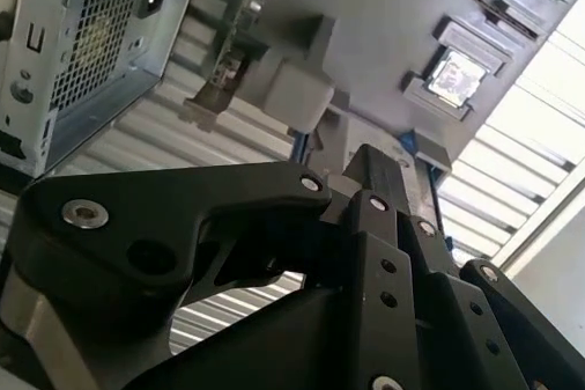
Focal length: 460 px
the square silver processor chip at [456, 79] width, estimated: 3.5 centimeters.
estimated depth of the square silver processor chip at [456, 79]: 33.9 centimeters.
